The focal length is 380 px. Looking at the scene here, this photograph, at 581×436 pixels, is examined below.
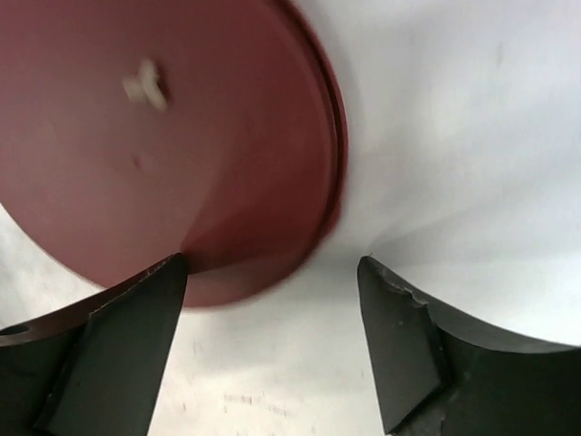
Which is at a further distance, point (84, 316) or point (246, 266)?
point (246, 266)

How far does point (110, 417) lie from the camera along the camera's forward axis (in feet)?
0.28

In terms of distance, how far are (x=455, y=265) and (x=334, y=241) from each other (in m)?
0.05

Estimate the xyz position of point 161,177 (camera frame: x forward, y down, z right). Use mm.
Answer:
(133, -14, -46)

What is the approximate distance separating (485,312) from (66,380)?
0.15 meters

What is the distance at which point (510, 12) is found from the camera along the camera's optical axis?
0.11m

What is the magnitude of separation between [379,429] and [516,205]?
13.8 centimetres

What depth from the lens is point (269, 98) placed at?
4.58 inches

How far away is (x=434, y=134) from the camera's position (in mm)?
125

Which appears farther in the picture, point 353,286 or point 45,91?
point 353,286

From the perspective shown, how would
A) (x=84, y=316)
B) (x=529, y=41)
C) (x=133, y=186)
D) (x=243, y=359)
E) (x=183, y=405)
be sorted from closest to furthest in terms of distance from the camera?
(x=84, y=316)
(x=529, y=41)
(x=133, y=186)
(x=243, y=359)
(x=183, y=405)

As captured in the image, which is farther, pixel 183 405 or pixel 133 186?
pixel 183 405

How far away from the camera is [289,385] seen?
0.625ft

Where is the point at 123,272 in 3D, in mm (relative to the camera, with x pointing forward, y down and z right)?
(156, 23, -70)

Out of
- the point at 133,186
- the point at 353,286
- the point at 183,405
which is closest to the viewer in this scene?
the point at 133,186

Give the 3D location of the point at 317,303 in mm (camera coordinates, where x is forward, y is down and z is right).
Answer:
(164, 38, 12)

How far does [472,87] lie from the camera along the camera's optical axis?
117 mm

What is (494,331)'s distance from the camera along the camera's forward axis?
0.253 feet

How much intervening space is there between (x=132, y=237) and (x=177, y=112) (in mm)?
55

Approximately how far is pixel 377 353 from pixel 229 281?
64mm

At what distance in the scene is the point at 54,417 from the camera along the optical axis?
66 millimetres

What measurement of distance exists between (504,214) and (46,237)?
0.18m

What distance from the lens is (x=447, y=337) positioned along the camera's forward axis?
0.07m
